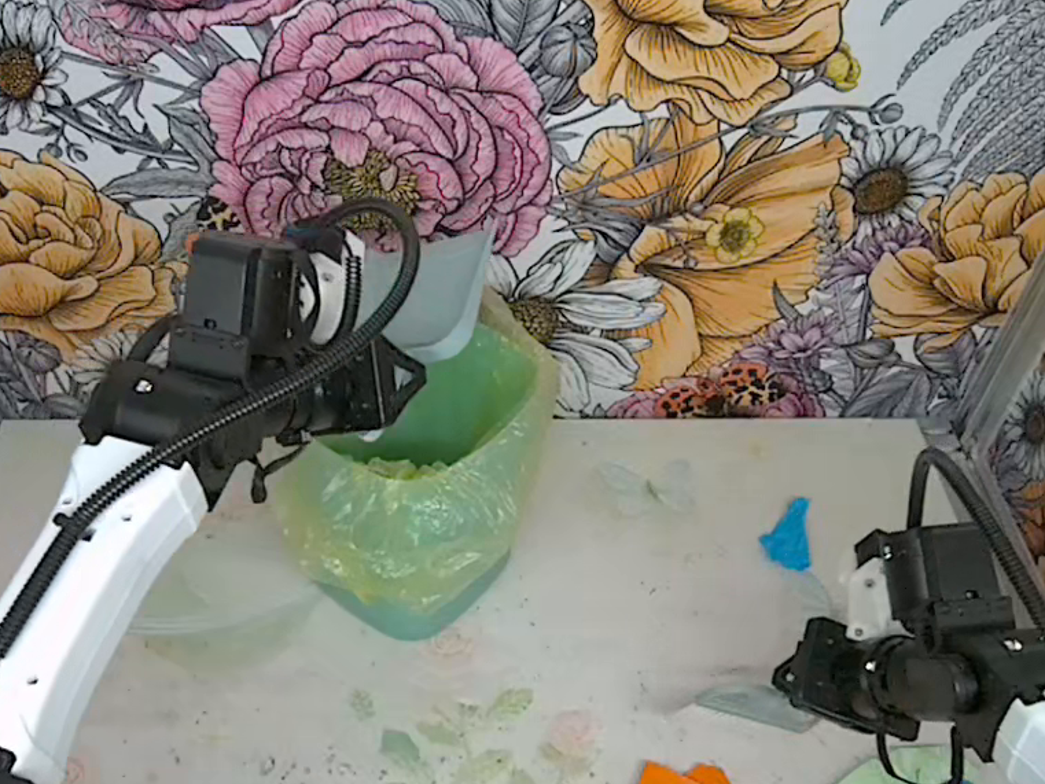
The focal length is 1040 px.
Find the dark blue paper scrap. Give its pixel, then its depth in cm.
(788, 544), 112.0 cm
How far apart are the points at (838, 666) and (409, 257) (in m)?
0.42
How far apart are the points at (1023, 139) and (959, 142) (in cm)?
6.3
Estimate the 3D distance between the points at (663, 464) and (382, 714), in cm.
46.4
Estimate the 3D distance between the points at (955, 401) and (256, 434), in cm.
100.6
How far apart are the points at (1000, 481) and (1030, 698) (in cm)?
78.6
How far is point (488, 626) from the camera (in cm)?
106.3
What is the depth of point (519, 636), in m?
1.05
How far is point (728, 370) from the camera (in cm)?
122.5
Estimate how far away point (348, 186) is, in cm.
102.8
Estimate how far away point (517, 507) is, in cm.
85.3
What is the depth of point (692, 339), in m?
1.18
